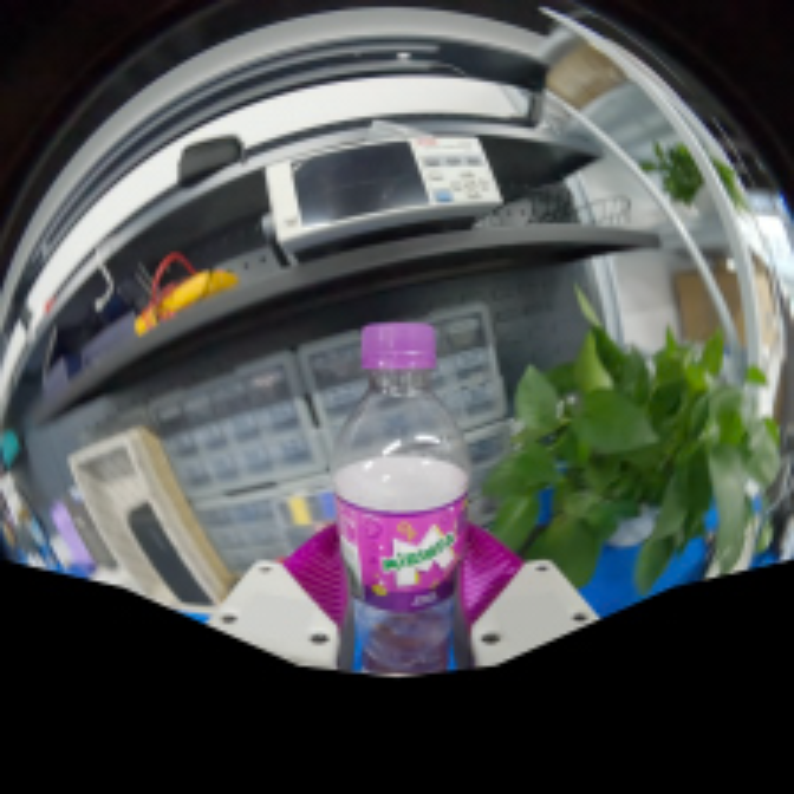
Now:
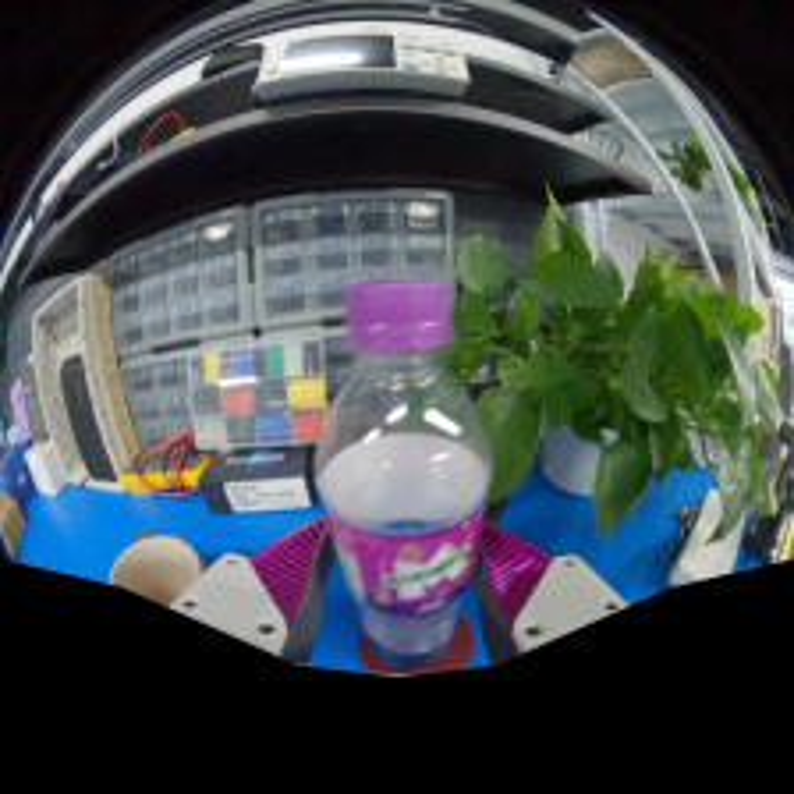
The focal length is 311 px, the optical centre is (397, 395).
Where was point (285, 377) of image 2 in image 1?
hidden
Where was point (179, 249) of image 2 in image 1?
[228, 399]
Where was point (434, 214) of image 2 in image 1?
[474, 328]
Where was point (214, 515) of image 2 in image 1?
hidden
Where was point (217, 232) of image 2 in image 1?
[267, 380]
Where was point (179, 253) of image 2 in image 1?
[229, 402]
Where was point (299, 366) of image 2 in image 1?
hidden
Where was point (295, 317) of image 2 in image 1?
hidden
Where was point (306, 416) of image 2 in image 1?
hidden
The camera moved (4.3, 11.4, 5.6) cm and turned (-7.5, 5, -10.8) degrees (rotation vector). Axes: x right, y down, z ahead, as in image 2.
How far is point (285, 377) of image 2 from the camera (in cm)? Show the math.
In image 1: hidden, so can't triangulate
Depth ≈ 36.4 cm
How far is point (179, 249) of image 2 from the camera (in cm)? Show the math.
In image 1: (228, 399)
Lens distortion: too large to triangulate
Depth ≈ 31.9 cm
